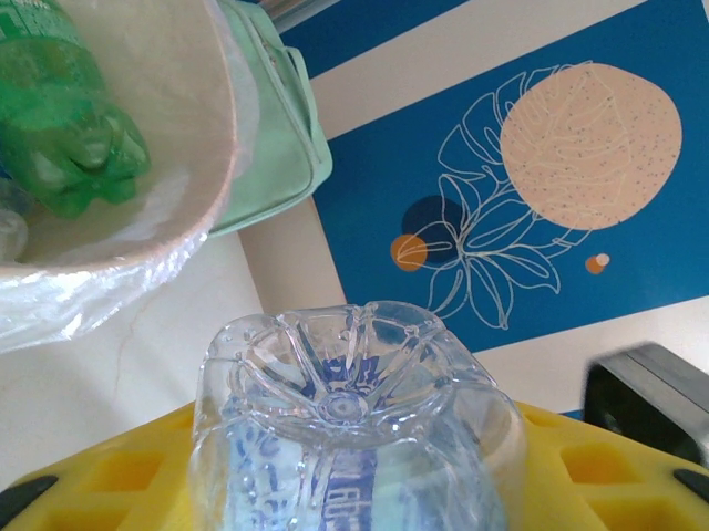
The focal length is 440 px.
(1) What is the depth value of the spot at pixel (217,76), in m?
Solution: 0.247 m.
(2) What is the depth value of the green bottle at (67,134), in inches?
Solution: 8.0 in.
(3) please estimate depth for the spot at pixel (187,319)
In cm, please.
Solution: 57.7 cm.
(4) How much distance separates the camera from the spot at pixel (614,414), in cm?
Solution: 13.1 cm.
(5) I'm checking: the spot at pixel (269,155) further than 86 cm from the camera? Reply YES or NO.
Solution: NO.
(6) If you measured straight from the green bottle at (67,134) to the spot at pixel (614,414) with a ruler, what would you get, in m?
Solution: 0.250 m.
